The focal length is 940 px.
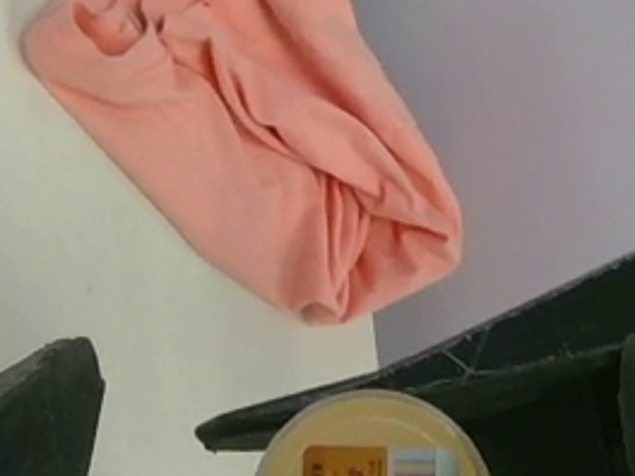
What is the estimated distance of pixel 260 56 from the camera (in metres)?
0.602

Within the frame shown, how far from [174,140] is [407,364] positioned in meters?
0.355

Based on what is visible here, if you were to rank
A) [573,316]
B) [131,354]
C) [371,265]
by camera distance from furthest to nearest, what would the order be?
[371,265], [131,354], [573,316]

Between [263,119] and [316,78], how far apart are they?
2.41 inches

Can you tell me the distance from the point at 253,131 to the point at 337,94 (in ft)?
0.248

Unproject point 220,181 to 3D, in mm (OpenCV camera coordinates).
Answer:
(-57, -34, 562)

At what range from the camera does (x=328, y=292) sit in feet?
2.001

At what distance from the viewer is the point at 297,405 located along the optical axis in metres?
0.200

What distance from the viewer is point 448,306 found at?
0.763 meters

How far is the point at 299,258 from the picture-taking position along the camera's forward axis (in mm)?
615

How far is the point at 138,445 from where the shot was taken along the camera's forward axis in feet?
1.592

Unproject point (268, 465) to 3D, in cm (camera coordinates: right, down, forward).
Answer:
(-0.9, 4.4, 18.1)

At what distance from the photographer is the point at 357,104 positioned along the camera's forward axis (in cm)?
63.3

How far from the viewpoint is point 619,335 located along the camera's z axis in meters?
0.195

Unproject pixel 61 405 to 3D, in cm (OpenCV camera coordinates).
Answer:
(-3.5, 2.3, 13.2)

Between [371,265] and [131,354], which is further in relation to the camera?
[371,265]

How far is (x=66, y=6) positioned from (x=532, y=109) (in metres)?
0.412

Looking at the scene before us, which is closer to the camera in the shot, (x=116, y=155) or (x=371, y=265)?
(x=116, y=155)

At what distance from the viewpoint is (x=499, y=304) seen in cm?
74.0

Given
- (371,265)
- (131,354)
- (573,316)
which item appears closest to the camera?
(573,316)

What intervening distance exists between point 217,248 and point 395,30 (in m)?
0.343

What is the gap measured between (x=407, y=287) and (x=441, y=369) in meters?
0.454
